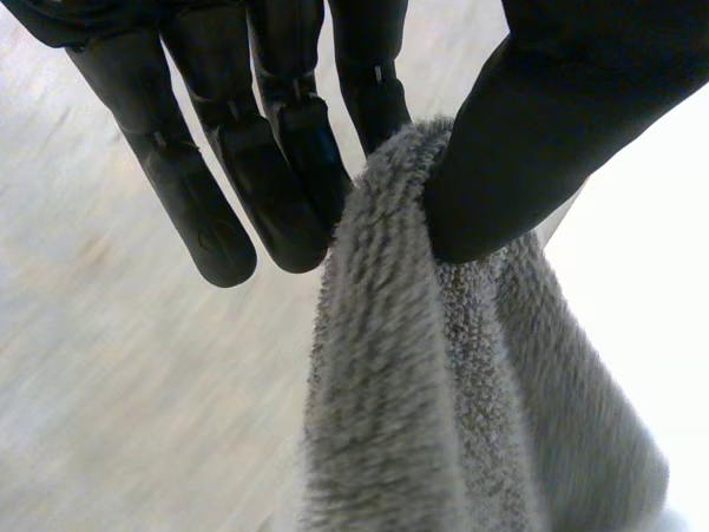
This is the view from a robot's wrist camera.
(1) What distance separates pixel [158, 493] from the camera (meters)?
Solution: I'd estimate 0.459 m.
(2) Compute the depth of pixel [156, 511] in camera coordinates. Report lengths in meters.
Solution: That's 0.455 m.
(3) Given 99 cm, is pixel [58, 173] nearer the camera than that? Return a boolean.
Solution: True
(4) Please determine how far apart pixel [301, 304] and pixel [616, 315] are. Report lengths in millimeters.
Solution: It's about 317 mm.
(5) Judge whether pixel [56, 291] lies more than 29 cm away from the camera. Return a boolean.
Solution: True
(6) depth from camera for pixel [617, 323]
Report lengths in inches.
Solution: Roughly 14.6 in.
